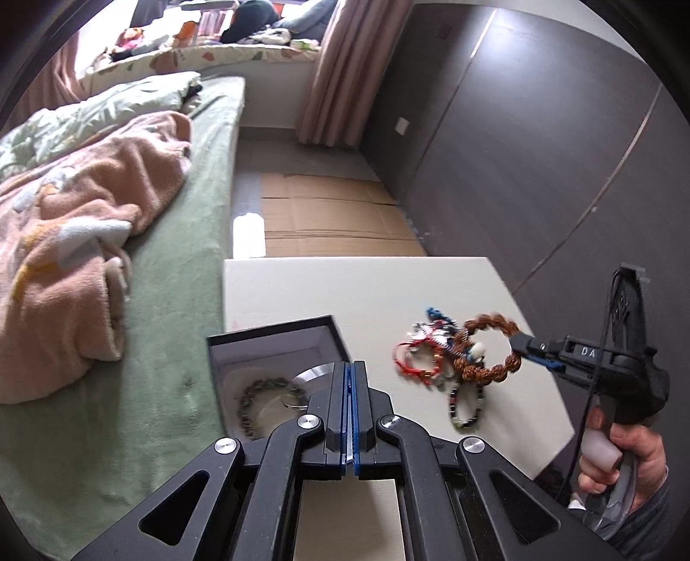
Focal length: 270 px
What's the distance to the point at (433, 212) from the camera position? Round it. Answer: 107 cm
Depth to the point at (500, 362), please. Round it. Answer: 31 cm
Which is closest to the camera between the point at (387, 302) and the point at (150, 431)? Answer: The point at (150, 431)
